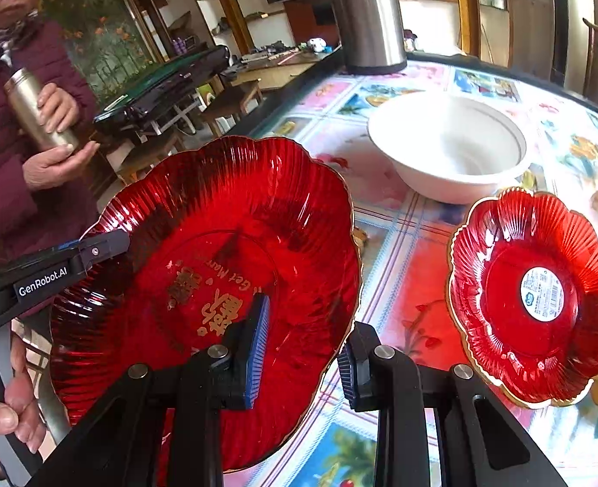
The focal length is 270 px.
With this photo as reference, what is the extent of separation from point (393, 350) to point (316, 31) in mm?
2687

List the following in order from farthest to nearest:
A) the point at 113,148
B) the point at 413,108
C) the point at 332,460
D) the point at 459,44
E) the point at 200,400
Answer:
1. the point at 113,148
2. the point at 459,44
3. the point at 413,108
4. the point at 332,460
5. the point at 200,400

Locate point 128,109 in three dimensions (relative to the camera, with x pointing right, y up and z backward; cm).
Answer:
(-93.5, 72.7, -110.3)

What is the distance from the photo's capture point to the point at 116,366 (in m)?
0.130

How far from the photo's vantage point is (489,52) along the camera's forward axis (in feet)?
4.070

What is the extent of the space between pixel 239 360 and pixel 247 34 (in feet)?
10.103

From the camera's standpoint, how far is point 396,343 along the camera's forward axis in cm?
15.4

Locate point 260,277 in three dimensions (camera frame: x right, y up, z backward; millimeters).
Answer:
(-21, -19, -148)

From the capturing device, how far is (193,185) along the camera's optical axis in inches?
7.07

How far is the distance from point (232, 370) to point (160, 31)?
3.606 metres

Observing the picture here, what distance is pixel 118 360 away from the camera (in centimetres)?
13.3

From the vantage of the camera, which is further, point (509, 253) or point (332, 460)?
point (509, 253)

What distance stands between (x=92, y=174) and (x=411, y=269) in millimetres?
2954

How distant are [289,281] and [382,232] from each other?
0.103 metres

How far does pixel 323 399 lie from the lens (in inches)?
5.71

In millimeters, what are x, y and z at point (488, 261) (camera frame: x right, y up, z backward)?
(138, -13, -159)

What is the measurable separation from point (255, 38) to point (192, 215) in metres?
2.955

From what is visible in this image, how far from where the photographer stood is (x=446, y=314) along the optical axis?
155 mm

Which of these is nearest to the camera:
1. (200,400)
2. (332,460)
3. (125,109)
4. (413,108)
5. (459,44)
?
(200,400)

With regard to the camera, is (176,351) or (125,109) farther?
(125,109)

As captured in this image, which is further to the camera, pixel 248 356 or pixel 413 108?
pixel 413 108

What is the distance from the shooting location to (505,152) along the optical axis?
0.176 metres

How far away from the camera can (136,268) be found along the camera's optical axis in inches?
6.78
